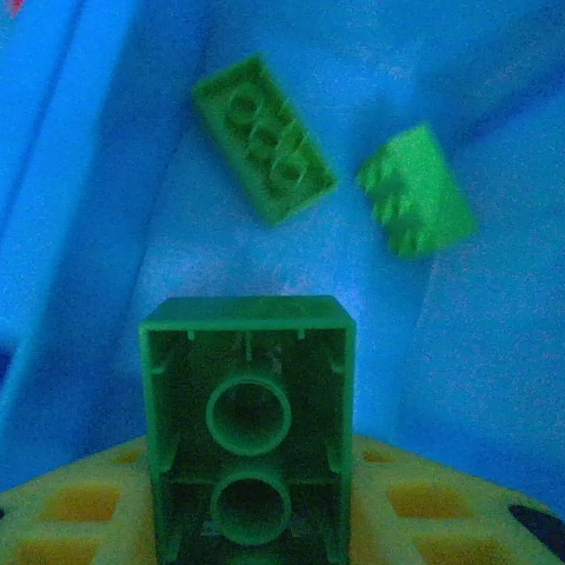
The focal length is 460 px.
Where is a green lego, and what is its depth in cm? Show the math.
Pixel: (250, 376)
Opposite edges: (148, 430), (351, 430)
Size in the image = 351 - 148 = 203 px
True size ≈ 3.2 cm
Depth = focal length × true size / size in the image = 460 × 3.2 / 203 = 7.3 cm
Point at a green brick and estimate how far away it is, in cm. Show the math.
Pixel: (425, 214)
Opposite edges: (388, 142), (440, 248)
Size in the image = √((440 - 388)² + (248 - 142)²) = 118 px
True size ≈ 4.6 cm
Depth = focal length × true size / size in the image = 460 × 4.6 / 118 = 17.9 cm
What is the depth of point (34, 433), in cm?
10.3
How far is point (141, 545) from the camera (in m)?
0.060
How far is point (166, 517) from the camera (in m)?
0.074
